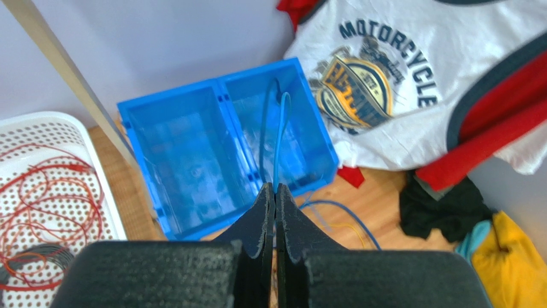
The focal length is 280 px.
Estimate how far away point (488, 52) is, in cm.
35.5
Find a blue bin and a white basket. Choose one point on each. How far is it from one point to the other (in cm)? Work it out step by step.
Blue bin: at (200, 125), depth ≈ 53.6 cm
White basket: at (52, 129), depth ≈ 48.6 cm
Difference in the image plane ≈ 25.0 cm
Depth difference = 53.6 - 48.6 = 5.0 cm
Distance = √(difference in the image plane² + depth difference²) = √(25.0² + 5.0²) = 25.5 cm
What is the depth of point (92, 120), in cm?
54.5
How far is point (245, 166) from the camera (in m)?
0.437
